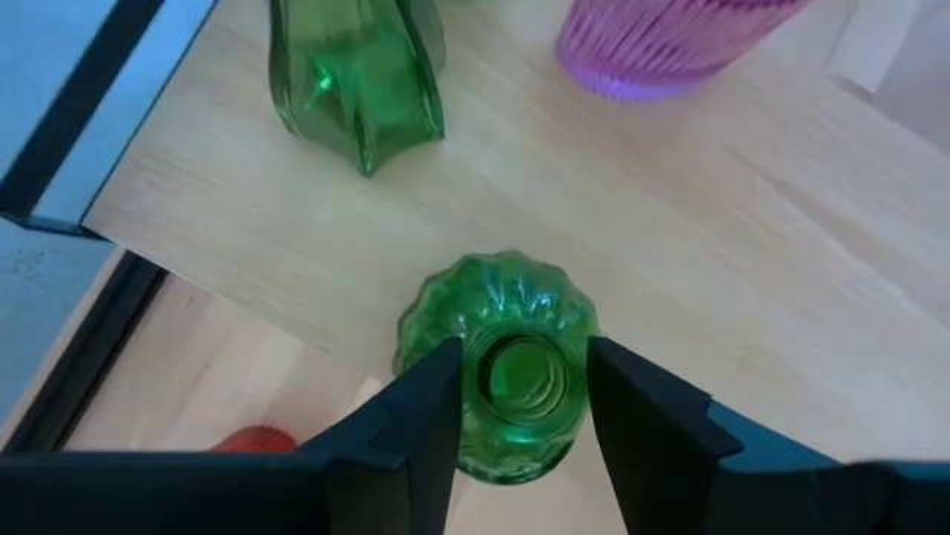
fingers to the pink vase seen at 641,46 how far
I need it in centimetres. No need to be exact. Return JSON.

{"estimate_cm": 11}

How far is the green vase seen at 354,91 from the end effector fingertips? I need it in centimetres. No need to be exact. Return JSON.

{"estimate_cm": 10}

